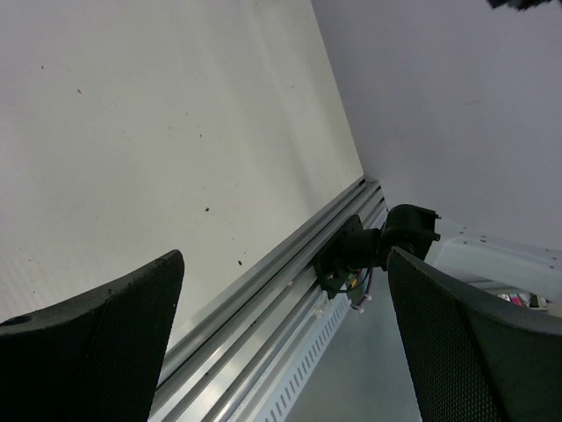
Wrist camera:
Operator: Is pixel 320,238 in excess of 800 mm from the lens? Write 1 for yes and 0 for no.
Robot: 0
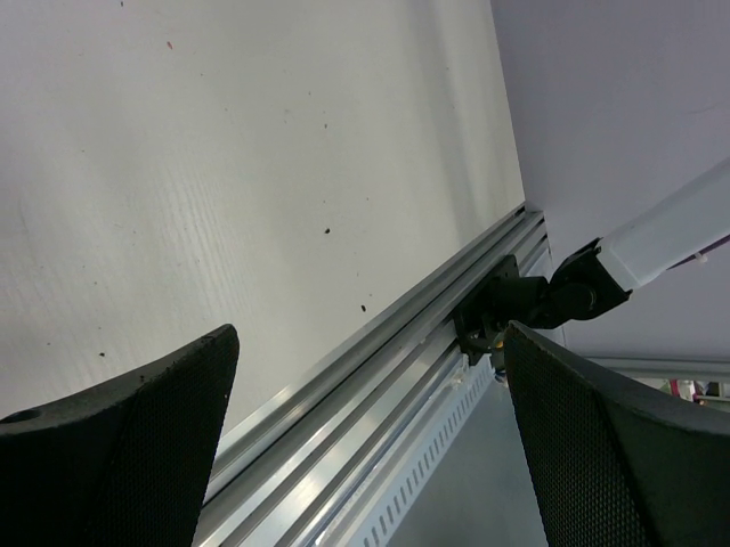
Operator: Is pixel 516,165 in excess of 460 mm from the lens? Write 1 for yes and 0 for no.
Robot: 1
